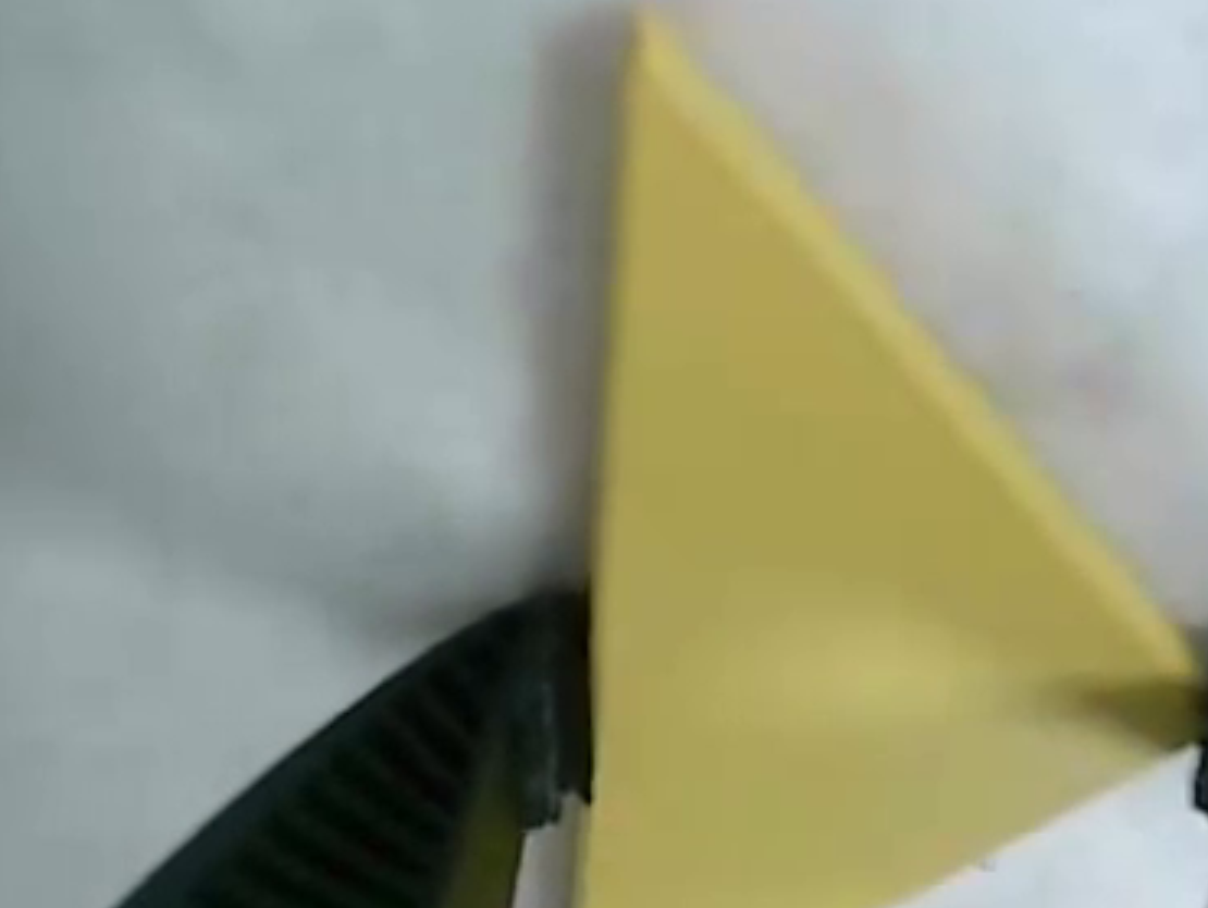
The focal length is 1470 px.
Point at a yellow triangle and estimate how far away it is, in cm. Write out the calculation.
Location: (798, 632)
Edges: (589, 546), (1127, 573)
Size in pixels = √((1127 - 589)² + (573 - 546)²) = 539 px
Actual size ≈ 4.3 cm
Distance = focal length · actual size / size in pixels = 1470 · 4.3 / 539 = 11.7 cm
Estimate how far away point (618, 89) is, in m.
0.099
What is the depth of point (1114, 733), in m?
0.122
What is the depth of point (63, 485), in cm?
11.3
